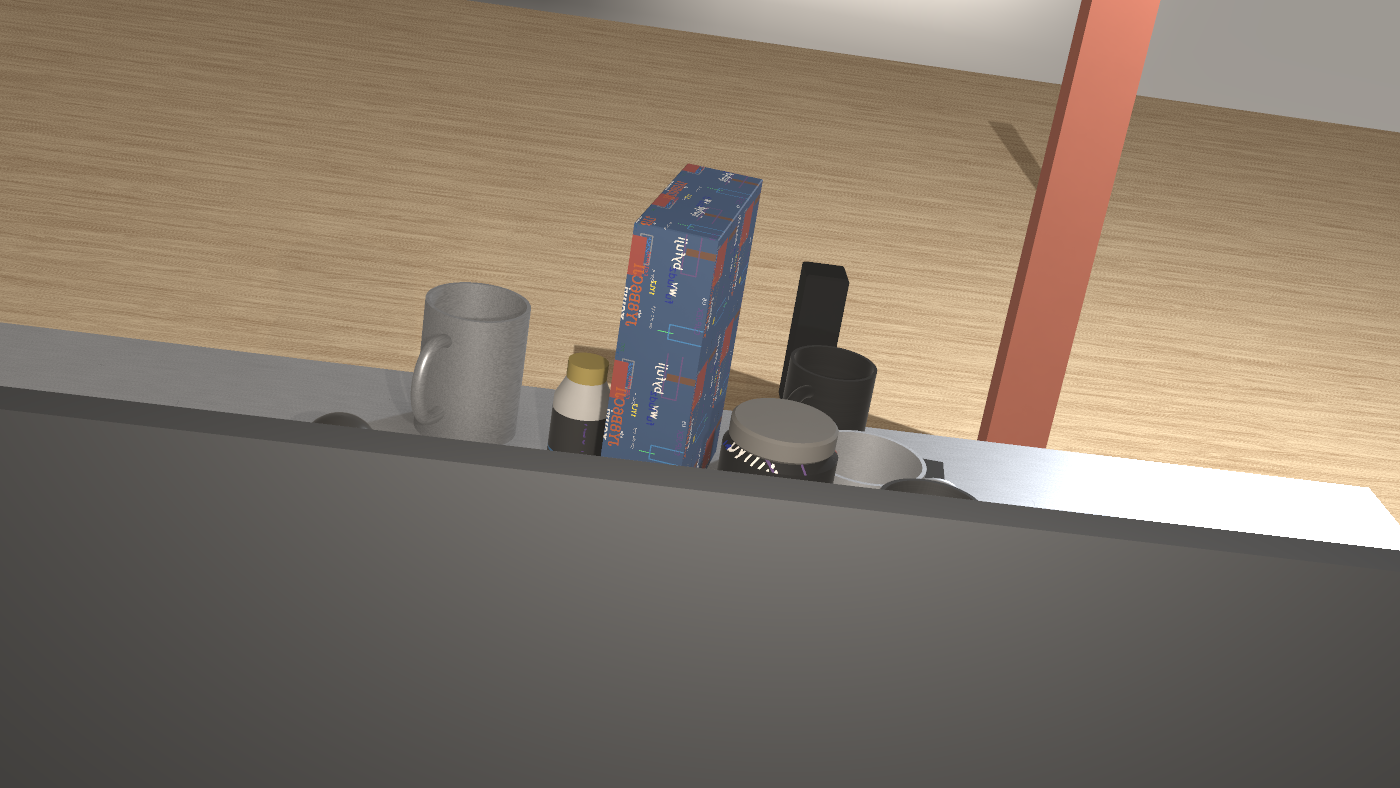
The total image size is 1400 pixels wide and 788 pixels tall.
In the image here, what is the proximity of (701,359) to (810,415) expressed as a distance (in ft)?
0.384

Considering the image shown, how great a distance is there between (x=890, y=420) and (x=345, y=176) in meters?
1.435

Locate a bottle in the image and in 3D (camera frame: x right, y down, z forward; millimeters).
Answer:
(580, 406), at (-87, 9, 1310)

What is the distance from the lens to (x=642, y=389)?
1.248 m

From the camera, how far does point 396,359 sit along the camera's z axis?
3090 millimetres

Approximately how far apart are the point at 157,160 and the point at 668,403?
2866 mm

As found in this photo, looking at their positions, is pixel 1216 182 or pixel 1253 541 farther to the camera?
pixel 1216 182

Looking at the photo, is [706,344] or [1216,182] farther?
[1216,182]

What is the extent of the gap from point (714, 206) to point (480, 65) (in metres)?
3.813

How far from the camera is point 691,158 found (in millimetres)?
4443

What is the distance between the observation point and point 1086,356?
3.607m

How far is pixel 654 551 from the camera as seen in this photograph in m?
0.726

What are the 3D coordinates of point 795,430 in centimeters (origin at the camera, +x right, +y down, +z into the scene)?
(6.0, 2.3, 113.0)

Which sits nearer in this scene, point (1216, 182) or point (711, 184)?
point (711, 184)

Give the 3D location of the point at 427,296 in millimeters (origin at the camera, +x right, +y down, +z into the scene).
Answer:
(-205, -73, 1355)

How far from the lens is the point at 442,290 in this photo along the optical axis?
138.0 centimetres

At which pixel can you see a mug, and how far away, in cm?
(470, 363), 133.8 cm

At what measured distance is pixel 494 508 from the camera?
0.715 m

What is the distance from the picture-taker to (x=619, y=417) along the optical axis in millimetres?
1260
